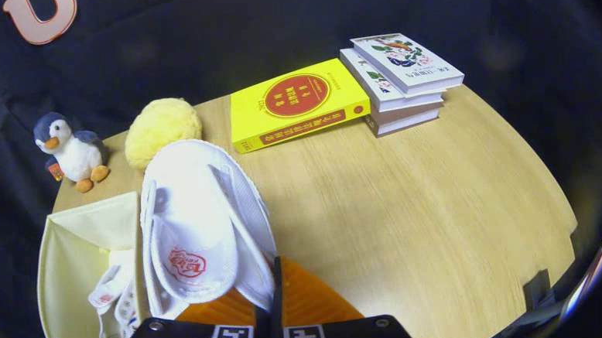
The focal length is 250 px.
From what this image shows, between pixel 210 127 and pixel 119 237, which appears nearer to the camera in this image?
pixel 119 237

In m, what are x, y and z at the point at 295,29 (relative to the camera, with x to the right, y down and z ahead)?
(-0.004, -0.406, 0.557)

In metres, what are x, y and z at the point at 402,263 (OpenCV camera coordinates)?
(0.142, 0.148, 0.307)

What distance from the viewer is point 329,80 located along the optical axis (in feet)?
1.58

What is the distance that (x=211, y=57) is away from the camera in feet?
1.89

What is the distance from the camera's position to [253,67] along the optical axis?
0.63 metres

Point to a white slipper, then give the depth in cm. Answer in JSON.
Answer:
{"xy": [202, 223], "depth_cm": 12.5}

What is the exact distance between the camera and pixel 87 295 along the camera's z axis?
236mm

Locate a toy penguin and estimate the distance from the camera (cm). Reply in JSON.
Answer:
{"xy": [70, 149], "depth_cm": 39.9}

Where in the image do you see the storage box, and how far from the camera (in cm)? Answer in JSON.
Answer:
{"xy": [74, 276], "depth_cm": 22.9}

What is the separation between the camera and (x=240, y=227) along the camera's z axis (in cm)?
12.4

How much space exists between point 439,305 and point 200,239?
317 mm

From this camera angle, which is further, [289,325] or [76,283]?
[76,283]

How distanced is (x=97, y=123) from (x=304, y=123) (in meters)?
0.75

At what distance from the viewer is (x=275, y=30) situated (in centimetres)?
54.9

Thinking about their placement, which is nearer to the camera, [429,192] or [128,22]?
[429,192]

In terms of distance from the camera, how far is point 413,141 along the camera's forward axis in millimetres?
444

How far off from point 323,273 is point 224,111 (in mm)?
458

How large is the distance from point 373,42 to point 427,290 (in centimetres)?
58.9

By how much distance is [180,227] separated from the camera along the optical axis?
12.1 centimetres
